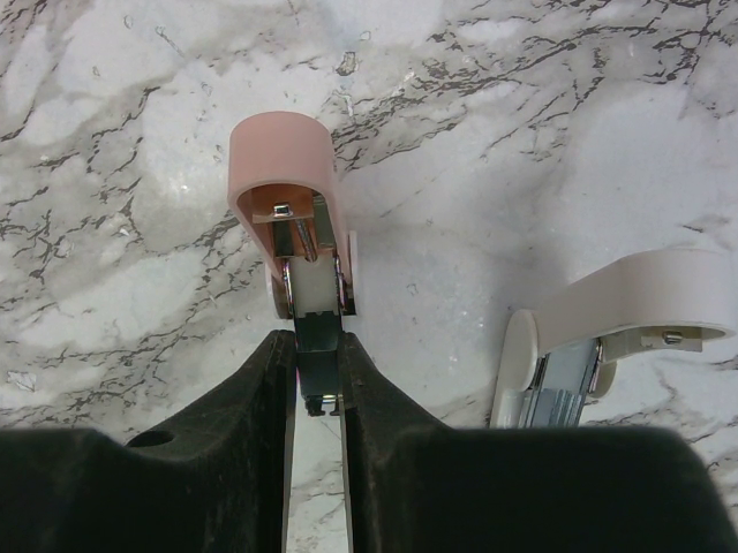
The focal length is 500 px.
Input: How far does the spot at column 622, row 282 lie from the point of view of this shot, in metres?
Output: 0.110 m
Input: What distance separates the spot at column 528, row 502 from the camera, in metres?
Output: 0.031 m
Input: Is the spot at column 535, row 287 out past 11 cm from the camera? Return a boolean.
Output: true
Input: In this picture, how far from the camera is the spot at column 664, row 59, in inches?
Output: 6.1 in
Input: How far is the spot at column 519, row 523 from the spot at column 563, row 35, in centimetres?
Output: 15.8 cm
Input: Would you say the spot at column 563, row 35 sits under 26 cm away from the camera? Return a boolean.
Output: true
